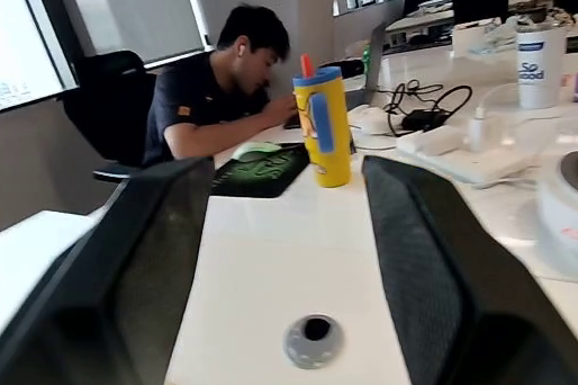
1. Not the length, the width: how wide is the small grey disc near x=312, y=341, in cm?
5.9 centimetres
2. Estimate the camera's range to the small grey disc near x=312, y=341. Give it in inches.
13.0 inches
